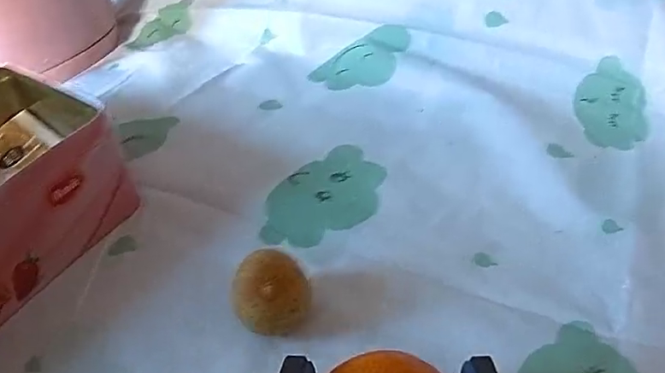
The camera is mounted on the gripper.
the brown fruit located at (271, 289) span across = 2.5 cm.
depth of the pink kettle = 27.5 cm.
depth to the brown fruit located at (271, 289) = 15.6 cm.
